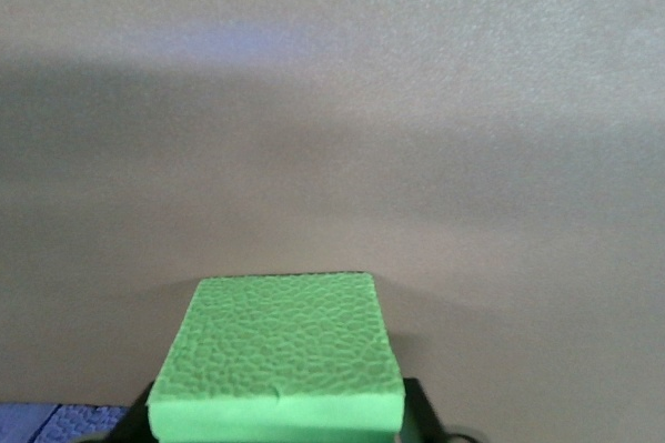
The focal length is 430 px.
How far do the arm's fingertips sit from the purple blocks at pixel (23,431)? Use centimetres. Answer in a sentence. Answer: Measured from the fingertips, the purple blocks at pixel (23,431) is 9.9 centimetres away.
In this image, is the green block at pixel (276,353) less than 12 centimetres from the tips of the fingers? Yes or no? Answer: yes
